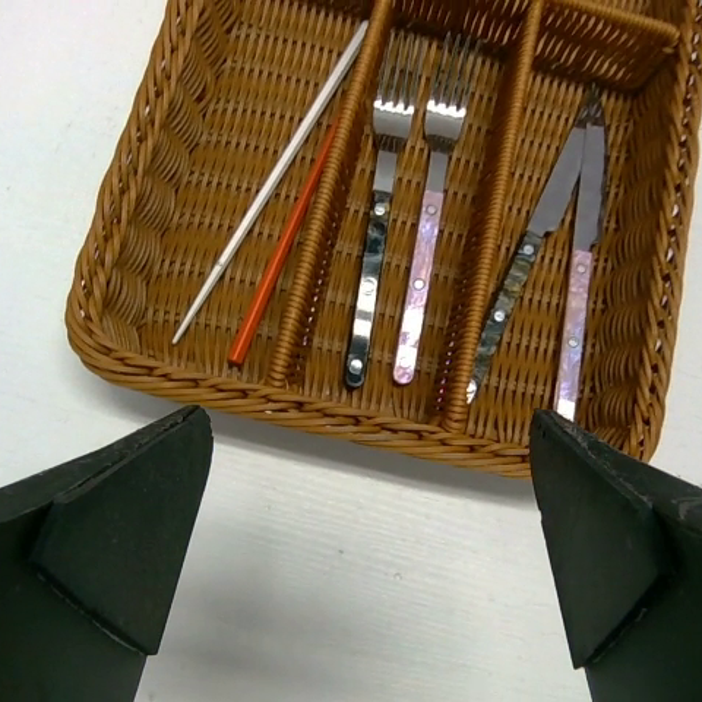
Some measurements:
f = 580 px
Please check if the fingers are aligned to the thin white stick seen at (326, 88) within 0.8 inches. no
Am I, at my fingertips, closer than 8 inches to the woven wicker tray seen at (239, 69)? no
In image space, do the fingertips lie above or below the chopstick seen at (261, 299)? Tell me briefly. The fingertips appear below the chopstick seen at (261, 299) in the picture.
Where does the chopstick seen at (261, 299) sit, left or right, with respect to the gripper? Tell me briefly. Confirmed: left.
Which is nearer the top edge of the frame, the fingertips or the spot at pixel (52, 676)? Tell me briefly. The fingertips are closer to the top edge than the spot at pixel (52, 676).
